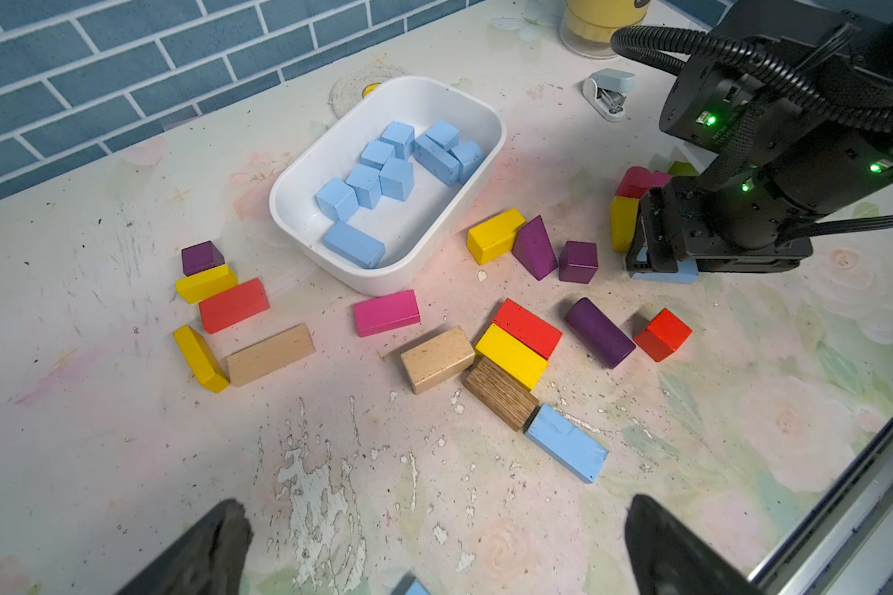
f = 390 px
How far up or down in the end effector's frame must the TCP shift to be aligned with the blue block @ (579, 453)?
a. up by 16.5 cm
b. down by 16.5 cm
b
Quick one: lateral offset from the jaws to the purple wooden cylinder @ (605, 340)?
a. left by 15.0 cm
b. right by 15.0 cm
b
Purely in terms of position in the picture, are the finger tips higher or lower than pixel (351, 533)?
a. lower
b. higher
b
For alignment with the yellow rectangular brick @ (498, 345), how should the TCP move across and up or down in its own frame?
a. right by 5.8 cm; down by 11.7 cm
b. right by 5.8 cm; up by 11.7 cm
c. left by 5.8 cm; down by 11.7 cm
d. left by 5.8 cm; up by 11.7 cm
a
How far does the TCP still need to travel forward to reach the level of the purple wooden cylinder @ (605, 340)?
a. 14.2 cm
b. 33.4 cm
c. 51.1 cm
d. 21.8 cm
d
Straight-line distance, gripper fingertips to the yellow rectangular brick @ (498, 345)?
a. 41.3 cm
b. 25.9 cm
b
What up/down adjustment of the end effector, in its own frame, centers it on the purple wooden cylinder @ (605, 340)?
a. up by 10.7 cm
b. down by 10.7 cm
b
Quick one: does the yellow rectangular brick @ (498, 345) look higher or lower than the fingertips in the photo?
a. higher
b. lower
a
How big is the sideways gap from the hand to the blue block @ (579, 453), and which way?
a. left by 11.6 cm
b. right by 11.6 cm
b
